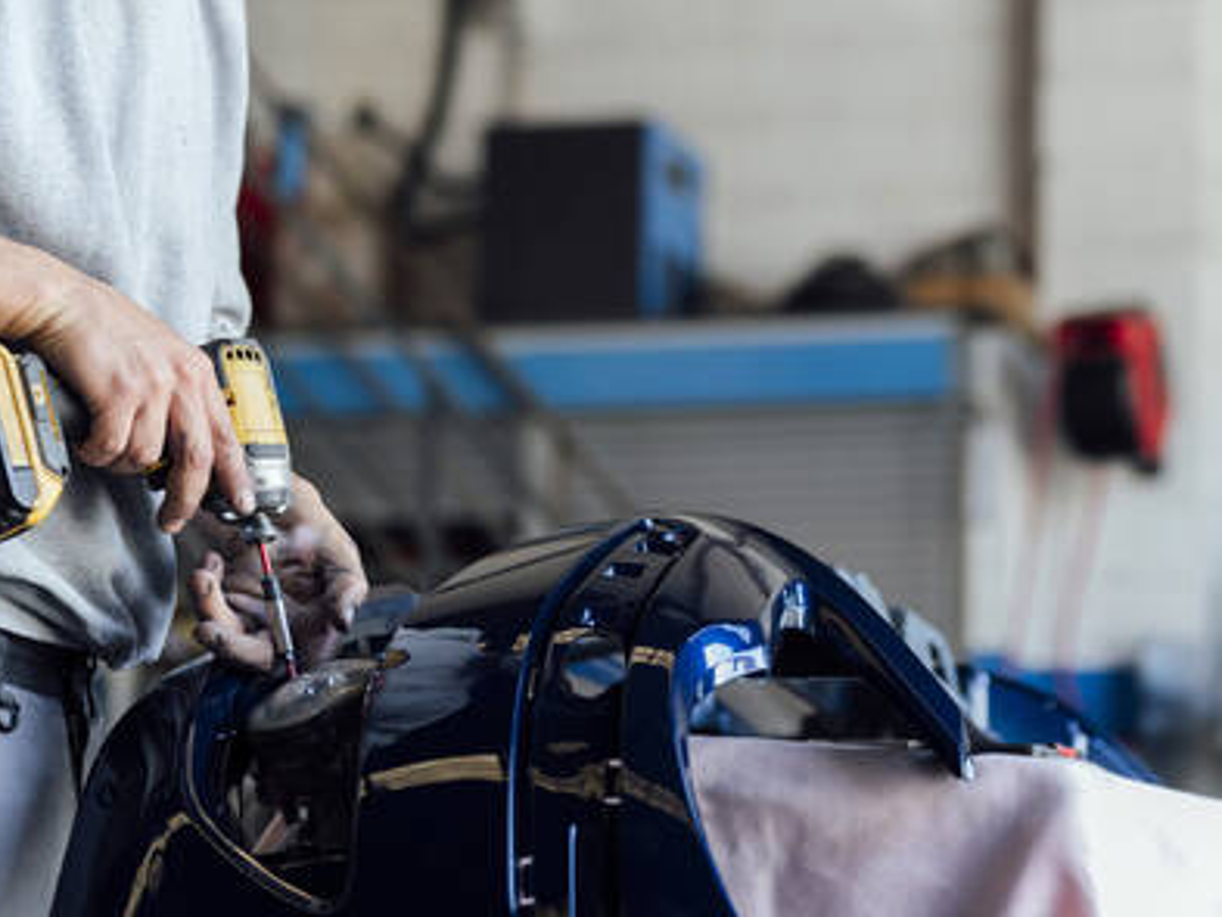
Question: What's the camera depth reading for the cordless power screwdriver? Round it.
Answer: Around 1.5 m

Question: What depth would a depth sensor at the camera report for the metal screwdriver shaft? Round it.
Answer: Around 1.6 m

